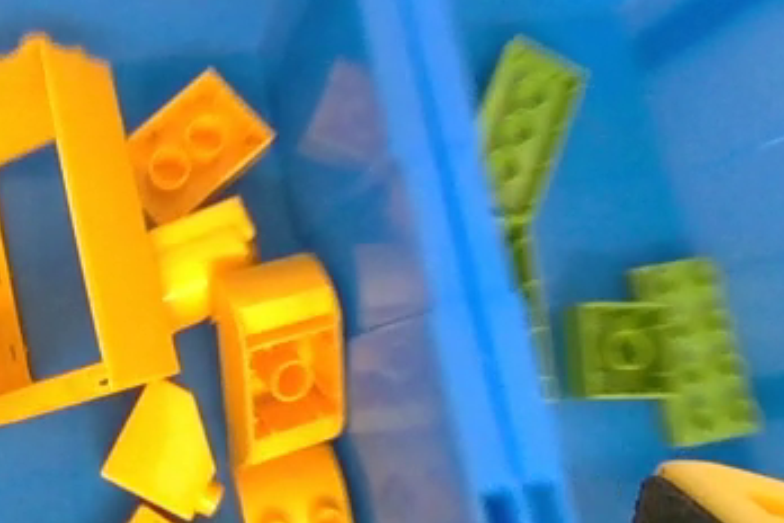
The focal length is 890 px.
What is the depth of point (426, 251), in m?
0.202
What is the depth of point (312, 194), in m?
0.279
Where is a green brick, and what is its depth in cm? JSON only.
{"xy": [616, 339], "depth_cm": 30.1}
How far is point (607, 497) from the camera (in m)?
0.306
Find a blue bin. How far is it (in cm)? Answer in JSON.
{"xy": [764, 127], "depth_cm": 29.6}
